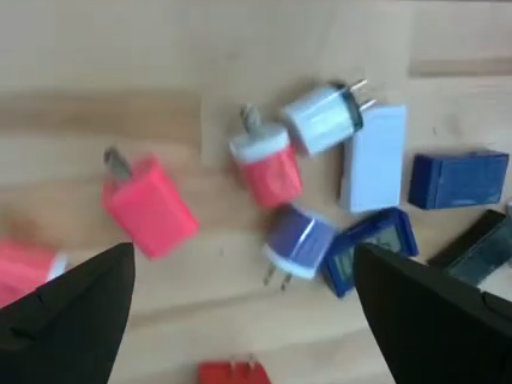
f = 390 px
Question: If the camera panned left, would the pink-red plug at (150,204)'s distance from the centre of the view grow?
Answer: no

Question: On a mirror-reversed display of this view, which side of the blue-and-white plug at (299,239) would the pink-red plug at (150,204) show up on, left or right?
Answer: right

